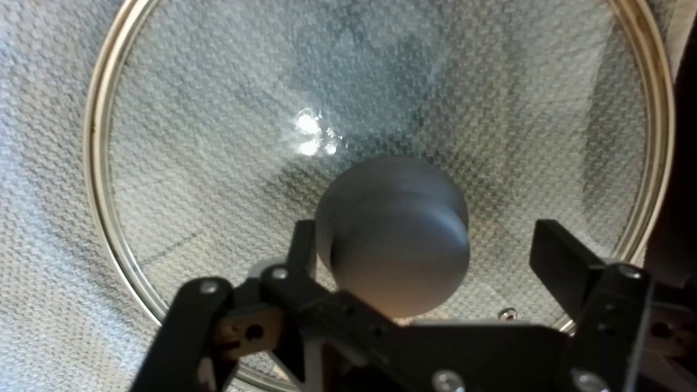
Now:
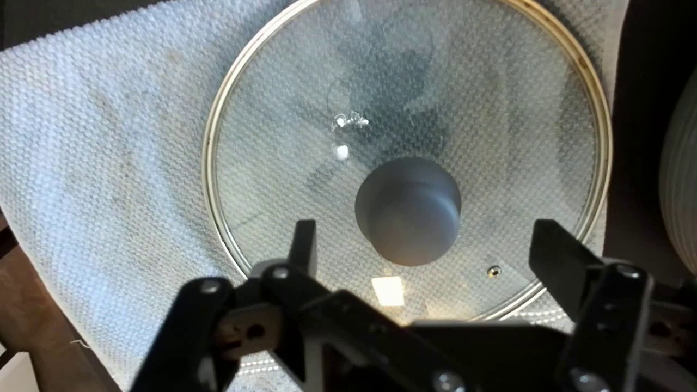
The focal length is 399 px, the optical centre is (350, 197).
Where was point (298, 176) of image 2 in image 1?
[231, 184]
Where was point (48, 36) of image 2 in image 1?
out of view
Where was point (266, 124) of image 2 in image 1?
[182, 106]
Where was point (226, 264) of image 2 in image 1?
[130, 306]
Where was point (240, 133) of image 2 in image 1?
[143, 117]
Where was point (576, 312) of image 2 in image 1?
on the gripper
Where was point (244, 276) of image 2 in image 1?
[155, 323]
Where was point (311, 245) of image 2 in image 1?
on the gripper
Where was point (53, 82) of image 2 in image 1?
out of view
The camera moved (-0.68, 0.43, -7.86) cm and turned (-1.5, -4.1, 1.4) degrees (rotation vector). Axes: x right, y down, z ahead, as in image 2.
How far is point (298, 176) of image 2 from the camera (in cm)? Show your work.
Match in image 1: (231, 184)
Lens distortion: small
With the camera's turn undone = (231, 184) rotated by (1.5, 4.1, -1.4) degrees = (261, 176)
Shift in x = 261 - 298 = -37 px
Pixels from centre = 261 - 350 = -89 px
Depth = (focal length * move right - pixels from centre * move ahead) / shift = (399 * (-0.68) - (-89) * (-7.86)) / (-37) = (-271.32 - 699.54) / (-37) = -970.86 / (-37) = 26.2 cm
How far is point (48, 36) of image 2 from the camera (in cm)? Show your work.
Match in image 1: out of view, so can't triangulate
Depth: about 23.4 cm
